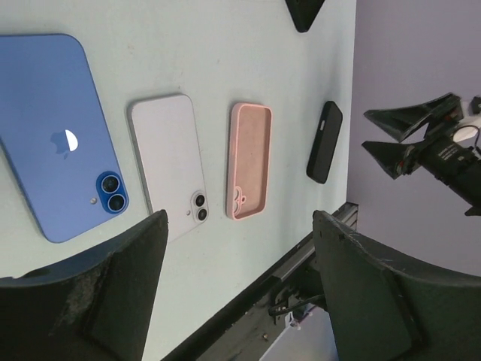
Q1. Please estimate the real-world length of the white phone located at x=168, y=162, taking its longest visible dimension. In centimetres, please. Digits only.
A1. 14.7

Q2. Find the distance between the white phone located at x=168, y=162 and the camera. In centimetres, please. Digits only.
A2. 29.2

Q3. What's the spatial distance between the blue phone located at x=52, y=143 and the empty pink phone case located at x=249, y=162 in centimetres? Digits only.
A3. 23.7

